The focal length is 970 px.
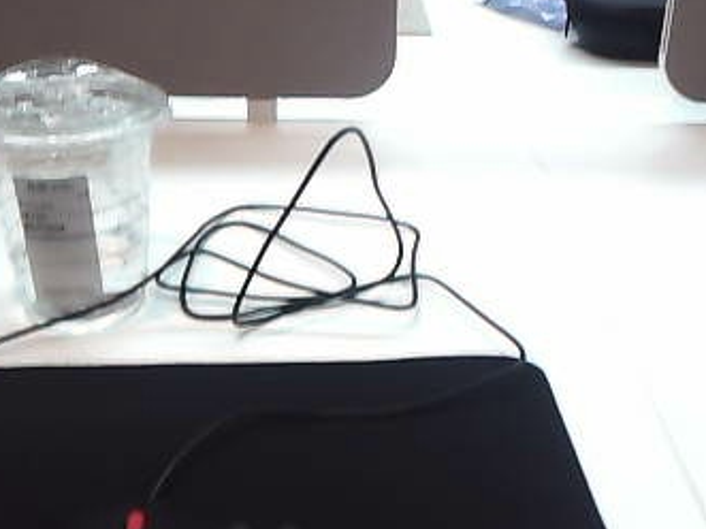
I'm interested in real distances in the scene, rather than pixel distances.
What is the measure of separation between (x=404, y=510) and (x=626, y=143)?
1.408 feet

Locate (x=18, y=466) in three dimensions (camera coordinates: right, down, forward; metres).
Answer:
(-0.125, 0.075, 0.371)

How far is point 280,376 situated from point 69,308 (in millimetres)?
111

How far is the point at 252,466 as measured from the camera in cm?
37.4

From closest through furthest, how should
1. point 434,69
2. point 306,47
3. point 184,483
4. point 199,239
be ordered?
point 184,483 → point 199,239 → point 306,47 → point 434,69

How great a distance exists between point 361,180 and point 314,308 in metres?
0.17

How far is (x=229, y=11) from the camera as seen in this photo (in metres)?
0.69

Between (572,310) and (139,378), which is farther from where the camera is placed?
(572,310)

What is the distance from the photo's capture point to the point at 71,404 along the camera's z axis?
1.335ft

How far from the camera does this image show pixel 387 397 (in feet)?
1.36

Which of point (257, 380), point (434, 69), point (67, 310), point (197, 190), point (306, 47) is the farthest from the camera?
point (434, 69)

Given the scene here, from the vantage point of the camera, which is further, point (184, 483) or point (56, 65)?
point (56, 65)

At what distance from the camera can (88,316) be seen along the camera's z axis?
0.47m

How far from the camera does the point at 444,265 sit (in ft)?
1.74

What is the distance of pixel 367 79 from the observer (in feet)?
2.36

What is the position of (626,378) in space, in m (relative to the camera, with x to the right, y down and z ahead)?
(0.122, 0.051, 0.439)

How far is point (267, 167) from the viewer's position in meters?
0.65

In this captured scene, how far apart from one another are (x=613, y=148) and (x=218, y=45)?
0.30 m

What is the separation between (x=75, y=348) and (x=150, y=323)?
0.04 meters

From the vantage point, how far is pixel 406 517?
35.1cm

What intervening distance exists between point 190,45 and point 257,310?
0.29 metres

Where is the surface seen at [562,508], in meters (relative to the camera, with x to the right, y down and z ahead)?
(0.075, 0.087, 0.355)

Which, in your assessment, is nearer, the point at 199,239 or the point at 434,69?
the point at 199,239
